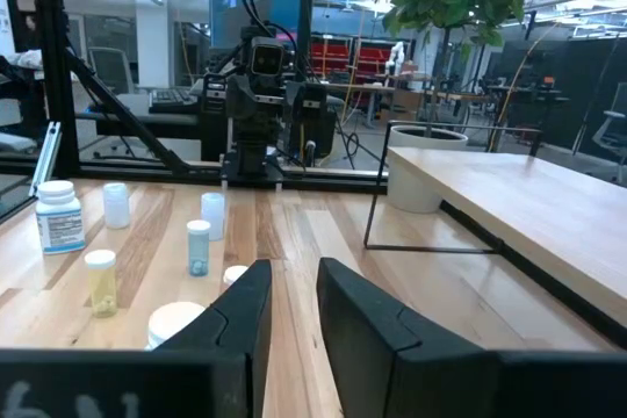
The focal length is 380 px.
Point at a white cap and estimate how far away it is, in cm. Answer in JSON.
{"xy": [101, 257], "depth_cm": 35.1}
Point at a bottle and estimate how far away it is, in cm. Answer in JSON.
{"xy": [58, 207], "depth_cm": 44.9}
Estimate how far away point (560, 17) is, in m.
3.068
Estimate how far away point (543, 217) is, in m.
0.280
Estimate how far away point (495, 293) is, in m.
0.431
